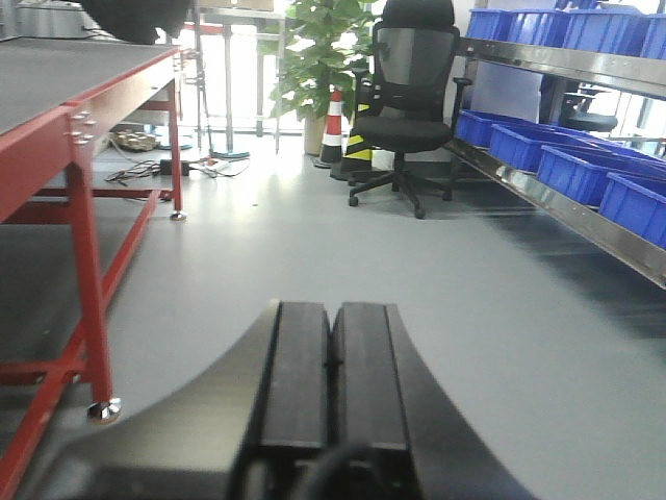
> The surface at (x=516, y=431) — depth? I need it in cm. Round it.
about 134 cm
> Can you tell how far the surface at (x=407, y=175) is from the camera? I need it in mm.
about 3045 mm
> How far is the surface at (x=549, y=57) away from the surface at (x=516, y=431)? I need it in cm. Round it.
about 152 cm
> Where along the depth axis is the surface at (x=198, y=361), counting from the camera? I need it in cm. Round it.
about 152 cm
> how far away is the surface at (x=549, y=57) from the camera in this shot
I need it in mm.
about 2129 mm
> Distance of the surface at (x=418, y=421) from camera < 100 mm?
yes
